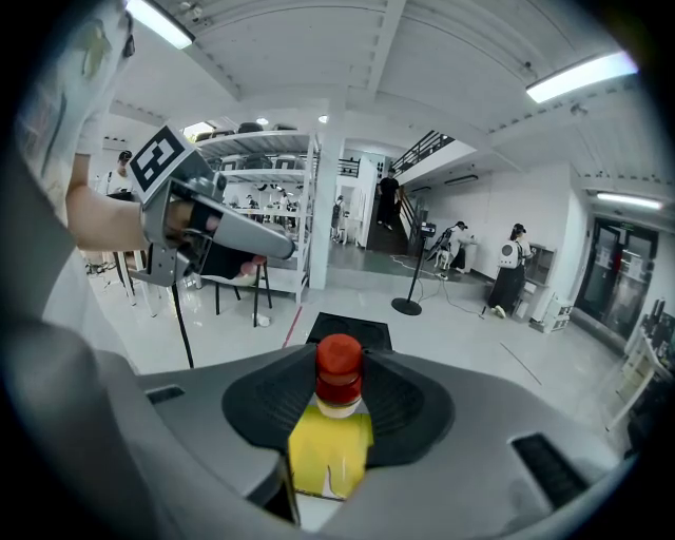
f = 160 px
### Is the spot at pixel (362, 308) less than 120 centimetres out from the lens? Yes or no?
no

### What's the distance to the spot at pixel (476, 252) from the camera position, in cm? Don't use digits.
three hundred twenty-eight centimetres

### Depth to the spot at pixel (386, 261), please. Use cm. Don't use digits.
three hundred twenty-seven centimetres

